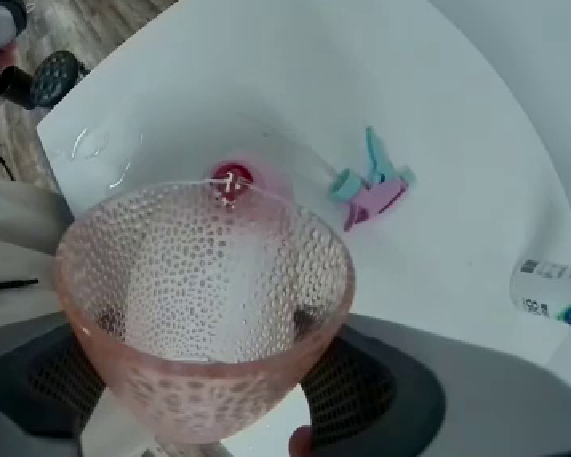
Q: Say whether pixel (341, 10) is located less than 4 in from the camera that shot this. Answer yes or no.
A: no
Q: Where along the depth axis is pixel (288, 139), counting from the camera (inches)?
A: That's 10.5 in.
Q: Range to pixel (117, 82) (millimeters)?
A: Maybe 242 mm.
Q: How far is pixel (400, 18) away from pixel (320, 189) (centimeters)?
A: It comes to 27.9 cm.
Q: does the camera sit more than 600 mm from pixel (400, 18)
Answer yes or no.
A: no
